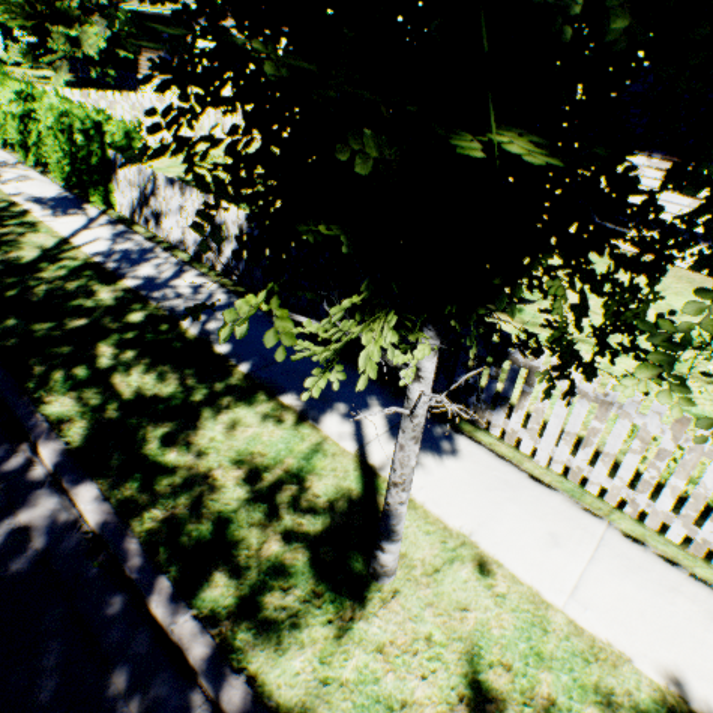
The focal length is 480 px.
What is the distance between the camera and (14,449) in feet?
15.3

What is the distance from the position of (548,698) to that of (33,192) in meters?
12.7

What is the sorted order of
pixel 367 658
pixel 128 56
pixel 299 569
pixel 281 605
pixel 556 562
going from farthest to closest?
1. pixel 128 56
2. pixel 556 562
3. pixel 299 569
4. pixel 281 605
5. pixel 367 658

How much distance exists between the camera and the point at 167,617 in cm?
337

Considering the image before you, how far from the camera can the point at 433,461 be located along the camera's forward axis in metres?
4.89

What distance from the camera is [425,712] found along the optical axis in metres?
3.00

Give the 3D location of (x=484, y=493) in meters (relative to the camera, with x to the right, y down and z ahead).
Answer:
(1.24, 1.30, 4.59)

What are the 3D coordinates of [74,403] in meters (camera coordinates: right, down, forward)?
(-2.85, 0.46, 5.10)

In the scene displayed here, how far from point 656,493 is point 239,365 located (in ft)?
16.1

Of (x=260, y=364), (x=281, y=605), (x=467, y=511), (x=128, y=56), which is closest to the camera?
(x=281, y=605)

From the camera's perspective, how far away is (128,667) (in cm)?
321

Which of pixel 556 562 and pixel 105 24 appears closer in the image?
pixel 556 562

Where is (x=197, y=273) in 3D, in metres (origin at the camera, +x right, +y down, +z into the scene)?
(-2.63, -1.39, 8.15)

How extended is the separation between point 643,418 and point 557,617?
73.7 inches

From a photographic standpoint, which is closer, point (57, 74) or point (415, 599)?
point (415, 599)

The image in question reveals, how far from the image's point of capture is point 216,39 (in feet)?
4.75

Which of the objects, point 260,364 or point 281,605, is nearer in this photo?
point 281,605

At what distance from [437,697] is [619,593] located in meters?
1.77

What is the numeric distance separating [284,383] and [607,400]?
348 centimetres

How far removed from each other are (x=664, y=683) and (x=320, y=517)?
2.73m

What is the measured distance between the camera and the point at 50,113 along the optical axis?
423 inches

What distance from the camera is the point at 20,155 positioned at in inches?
505

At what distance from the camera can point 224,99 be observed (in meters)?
2.11
